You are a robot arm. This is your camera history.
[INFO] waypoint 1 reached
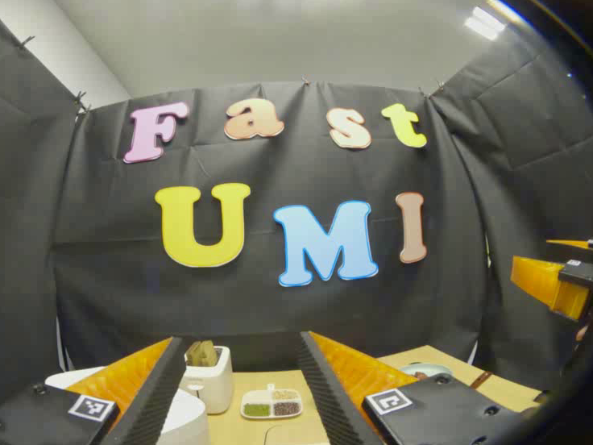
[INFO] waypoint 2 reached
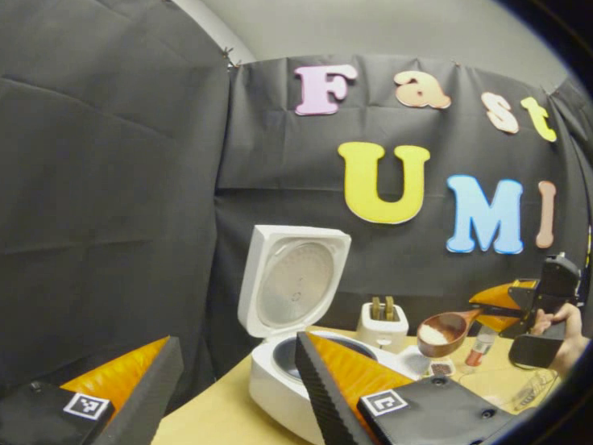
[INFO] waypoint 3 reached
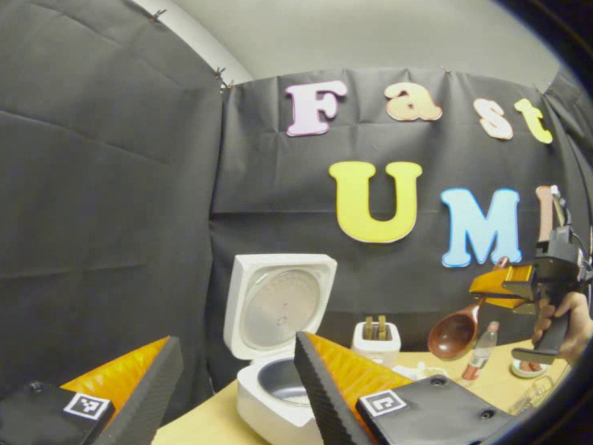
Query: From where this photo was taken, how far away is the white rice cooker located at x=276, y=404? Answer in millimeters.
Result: The image puts the white rice cooker located at x=276, y=404 at a depth of 350 mm.
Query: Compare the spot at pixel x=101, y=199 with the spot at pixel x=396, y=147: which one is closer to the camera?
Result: Comparing the spot at pixel x=101, y=199 with the spot at pixel x=396, y=147, the nearer to the camera is the spot at pixel x=101, y=199.
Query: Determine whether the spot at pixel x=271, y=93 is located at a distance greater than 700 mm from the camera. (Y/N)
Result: Y
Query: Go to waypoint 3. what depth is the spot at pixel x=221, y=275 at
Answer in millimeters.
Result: The camera sees the spot at pixel x=221, y=275 at a depth of 1036 mm.
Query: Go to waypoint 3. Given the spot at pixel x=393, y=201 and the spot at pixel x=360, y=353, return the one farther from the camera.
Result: Looking at the spot at pixel x=393, y=201 and the spot at pixel x=360, y=353, the one further back is the spot at pixel x=393, y=201.
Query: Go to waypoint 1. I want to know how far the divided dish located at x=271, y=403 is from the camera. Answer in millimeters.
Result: The camera sees the divided dish located at x=271, y=403 at a depth of 567 mm.
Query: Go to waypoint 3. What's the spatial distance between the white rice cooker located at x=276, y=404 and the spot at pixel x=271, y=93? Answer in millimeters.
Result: The distance separating the white rice cooker located at x=276, y=404 and the spot at pixel x=271, y=93 is roughly 1402 mm.
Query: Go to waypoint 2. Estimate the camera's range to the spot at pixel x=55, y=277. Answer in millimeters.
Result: The spot at pixel x=55, y=277 sits 393 mm from the camera.
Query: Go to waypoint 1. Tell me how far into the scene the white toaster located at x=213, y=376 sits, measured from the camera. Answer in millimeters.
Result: The depth of the white toaster located at x=213, y=376 is 507 mm.
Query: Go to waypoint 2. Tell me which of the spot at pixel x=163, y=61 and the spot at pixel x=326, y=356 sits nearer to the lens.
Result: Of the spot at pixel x=326, y=356 and the spot at pixel x=163, y=61, the one nearer the lens is the spot at pixel x=326, y=356.
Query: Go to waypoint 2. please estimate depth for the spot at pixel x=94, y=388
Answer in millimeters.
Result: The camera is separated from the spot at pixel x=94, y=388 by 59 mm.
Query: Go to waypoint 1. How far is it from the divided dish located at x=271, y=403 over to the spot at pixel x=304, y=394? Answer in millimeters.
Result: Taking depth into account, the divided dish located at x=271, y=403 and the spot at pixel x=304, y=394 are 115 mm apart.
